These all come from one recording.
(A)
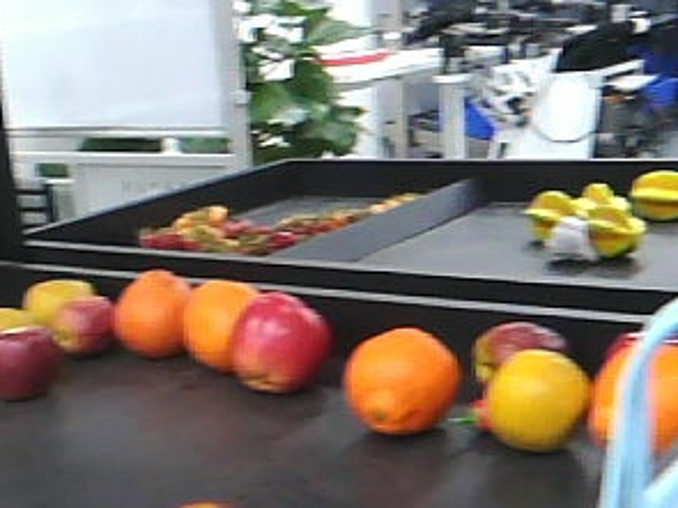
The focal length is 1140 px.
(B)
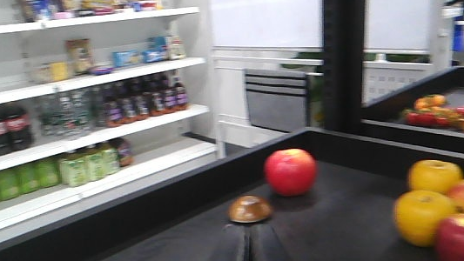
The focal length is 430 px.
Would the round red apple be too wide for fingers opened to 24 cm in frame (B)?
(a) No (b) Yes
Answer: a
